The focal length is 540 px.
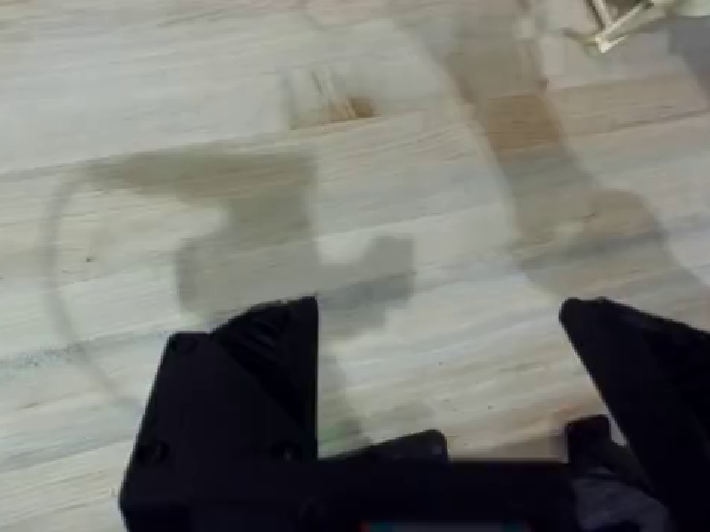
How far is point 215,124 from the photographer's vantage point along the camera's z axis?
425mm

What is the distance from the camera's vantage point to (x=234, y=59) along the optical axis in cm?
42.3

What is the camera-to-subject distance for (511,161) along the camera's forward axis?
1.632 feet

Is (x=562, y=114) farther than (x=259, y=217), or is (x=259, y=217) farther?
(x=562, y=114)

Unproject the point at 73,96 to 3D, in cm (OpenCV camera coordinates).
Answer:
(-21.3, -12.8, 39.6)

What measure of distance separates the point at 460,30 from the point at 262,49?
0.172 meters

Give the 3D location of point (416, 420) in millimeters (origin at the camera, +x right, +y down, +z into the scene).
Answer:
(56, 143, 501)

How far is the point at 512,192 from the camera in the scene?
0.501m

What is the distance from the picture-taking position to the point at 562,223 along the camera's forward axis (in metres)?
0.518

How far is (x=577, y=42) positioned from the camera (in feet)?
1.646

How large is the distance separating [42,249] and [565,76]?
1.543 feet

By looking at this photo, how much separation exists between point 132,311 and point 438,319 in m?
0.266

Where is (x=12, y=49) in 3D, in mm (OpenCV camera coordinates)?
(-252, -160, 381)

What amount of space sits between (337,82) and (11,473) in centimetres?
41.4

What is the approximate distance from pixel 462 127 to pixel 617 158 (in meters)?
0.160

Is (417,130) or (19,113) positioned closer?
(19,113)

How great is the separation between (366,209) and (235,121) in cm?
13.0

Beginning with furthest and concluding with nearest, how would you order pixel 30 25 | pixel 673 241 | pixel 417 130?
1. pixel 673 241
2. pixel 417 130
3. pixel 30 25

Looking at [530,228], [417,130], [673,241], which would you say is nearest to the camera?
[417,130]

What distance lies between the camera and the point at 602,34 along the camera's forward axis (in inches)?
19.28

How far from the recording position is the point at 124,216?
41.5cm

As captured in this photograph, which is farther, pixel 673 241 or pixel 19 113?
pixel 673 241

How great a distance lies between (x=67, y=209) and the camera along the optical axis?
1.322 feet
